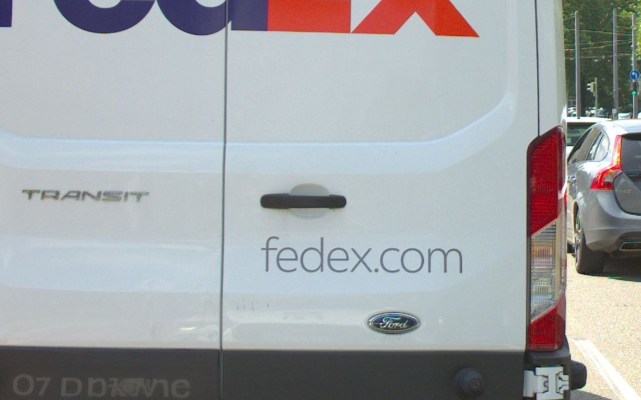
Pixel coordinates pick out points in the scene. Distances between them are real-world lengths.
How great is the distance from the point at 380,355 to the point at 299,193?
0.49 metres

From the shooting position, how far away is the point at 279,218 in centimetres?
522

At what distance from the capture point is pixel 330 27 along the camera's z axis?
17.3 ft

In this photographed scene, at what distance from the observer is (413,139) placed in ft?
17.2

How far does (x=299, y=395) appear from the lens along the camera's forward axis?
17.2 feet

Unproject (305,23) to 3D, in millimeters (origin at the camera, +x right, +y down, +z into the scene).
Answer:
(-41, -490, 5280)

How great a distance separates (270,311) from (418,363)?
1.43 feet

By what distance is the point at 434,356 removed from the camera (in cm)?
522

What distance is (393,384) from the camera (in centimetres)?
517

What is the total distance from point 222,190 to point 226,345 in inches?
16.7

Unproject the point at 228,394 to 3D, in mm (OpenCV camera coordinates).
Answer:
(-252, 530, 5215)

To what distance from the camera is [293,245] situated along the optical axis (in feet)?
17.2

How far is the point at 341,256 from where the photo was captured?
523cm

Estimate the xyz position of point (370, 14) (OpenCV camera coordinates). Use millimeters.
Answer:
(140, -515, 5271)

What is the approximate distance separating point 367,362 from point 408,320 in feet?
0.52

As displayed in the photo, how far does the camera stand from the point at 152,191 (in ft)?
17.4

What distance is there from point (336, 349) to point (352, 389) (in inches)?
4.7

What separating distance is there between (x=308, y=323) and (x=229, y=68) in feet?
2.41
